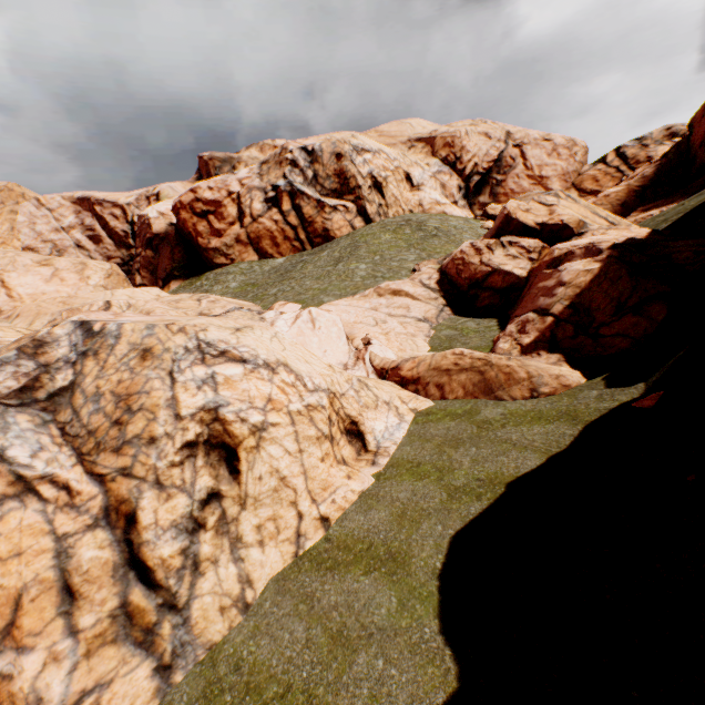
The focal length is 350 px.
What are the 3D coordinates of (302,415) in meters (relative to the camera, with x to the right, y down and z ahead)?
(-1.41, 1.75, 9.94)

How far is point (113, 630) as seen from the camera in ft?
22.4

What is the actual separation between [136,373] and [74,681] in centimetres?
585

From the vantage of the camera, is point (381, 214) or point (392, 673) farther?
point (381, 214)

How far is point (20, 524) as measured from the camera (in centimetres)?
679

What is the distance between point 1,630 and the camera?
248 inches

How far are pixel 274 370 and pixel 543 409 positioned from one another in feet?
28.1

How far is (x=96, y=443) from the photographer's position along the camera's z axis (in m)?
8.04

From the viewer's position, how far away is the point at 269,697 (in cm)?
626

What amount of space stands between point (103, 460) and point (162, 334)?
3.23 metres

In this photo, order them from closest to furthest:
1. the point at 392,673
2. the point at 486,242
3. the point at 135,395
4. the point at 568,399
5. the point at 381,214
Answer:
the point at 392,673
the point at 135,395
the point at 568,399
the point at 486,242
the point at 381,214

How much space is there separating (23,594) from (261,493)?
4.48 meters

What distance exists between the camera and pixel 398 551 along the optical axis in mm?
8180

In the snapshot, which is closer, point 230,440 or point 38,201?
point 230,440

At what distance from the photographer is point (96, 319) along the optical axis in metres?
10.1

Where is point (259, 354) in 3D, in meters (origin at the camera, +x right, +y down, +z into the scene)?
(-2.68, 0.04, 10.27)

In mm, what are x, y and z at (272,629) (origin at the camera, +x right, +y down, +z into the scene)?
(-1676, 5768, 7423)

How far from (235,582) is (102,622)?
97.4 inches

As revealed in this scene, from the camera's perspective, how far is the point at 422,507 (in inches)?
363

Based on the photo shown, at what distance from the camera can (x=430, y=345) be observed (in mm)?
19561

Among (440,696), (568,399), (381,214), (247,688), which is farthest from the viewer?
(381,214)

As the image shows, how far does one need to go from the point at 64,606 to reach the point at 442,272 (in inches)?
962

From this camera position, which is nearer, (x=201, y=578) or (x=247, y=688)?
(x=247, y=688)
